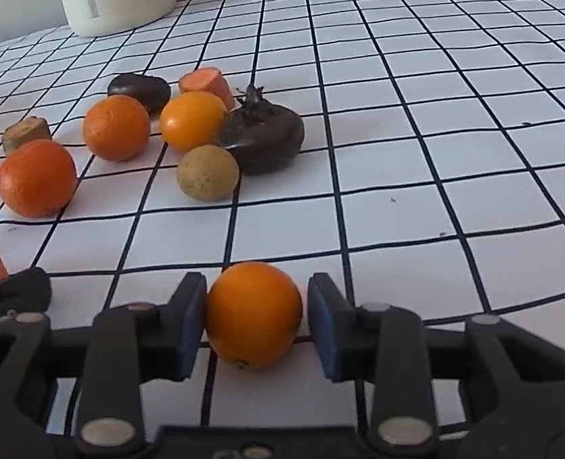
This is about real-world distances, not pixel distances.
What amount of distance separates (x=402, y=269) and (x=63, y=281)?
0.459 feet

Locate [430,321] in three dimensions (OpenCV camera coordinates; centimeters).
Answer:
(4.9, 3.1, 16.3)

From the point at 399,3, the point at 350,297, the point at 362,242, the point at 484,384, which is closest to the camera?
the point at 484,384

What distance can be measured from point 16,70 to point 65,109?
0.178 metres

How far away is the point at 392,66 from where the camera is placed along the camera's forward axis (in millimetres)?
325

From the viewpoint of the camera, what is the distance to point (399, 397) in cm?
6.9

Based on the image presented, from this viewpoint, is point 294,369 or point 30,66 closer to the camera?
point 294,369

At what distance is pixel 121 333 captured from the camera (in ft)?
0.282

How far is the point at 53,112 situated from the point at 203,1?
274 mm

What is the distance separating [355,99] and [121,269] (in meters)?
0.171

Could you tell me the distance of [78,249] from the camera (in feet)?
0.717

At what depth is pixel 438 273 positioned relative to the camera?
17.8cm

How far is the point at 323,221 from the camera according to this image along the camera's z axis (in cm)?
21.2

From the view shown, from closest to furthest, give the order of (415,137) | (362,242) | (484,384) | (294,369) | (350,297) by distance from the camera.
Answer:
(484,384) < (294,369) < (350,297) < (362,242) < (415,137)

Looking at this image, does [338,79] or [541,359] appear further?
[338,79]

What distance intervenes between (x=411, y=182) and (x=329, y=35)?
21.7 centimetres

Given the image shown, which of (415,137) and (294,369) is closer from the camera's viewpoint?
(294,369)

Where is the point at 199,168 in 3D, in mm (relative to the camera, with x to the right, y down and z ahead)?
(-37, -27, 220)

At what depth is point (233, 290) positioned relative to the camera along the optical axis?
133mm

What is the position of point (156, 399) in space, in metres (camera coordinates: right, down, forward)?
(-0.040, 0.055, 0.153)

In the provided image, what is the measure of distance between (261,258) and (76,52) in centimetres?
39.0

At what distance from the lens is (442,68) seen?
0.313 metres

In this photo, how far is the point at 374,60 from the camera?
0.338 meters
